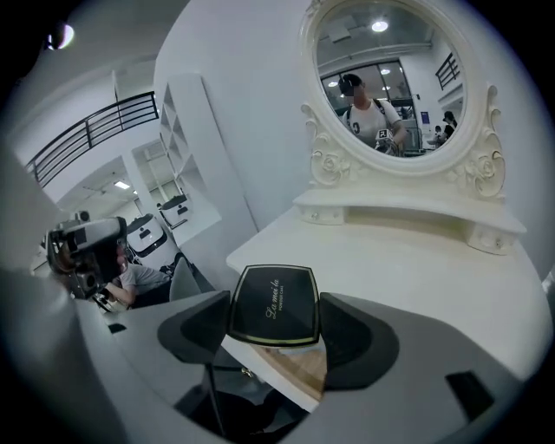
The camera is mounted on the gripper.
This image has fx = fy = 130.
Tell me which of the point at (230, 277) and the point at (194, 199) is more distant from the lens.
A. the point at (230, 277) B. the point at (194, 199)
B

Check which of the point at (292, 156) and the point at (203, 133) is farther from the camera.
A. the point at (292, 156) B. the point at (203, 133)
B

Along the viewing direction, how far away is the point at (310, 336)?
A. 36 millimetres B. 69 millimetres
B

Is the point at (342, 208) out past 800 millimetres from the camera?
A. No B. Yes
A

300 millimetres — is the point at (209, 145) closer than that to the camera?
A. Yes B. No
B

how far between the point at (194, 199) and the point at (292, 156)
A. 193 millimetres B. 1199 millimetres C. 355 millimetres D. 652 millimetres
B

